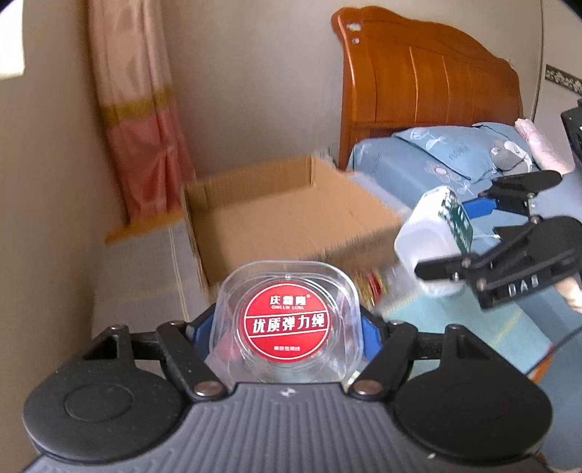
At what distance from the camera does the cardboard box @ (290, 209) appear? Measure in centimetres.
45.5 cm.

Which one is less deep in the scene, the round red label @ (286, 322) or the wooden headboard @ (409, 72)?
The round red label.

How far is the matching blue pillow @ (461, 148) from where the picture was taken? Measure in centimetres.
86.3 cm.

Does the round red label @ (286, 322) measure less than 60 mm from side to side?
Yes.

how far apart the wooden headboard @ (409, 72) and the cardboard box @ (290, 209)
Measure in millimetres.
1036 mm.

